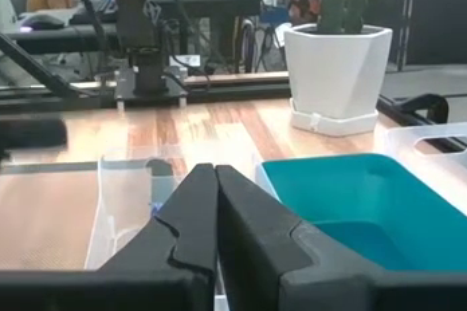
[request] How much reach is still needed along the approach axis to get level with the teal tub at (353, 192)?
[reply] 25.6 centimeters.
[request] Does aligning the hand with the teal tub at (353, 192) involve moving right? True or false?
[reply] True.
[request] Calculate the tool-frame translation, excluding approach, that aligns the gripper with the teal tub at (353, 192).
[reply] Right 16.0 centimeters, then down 16.3 centimeters.
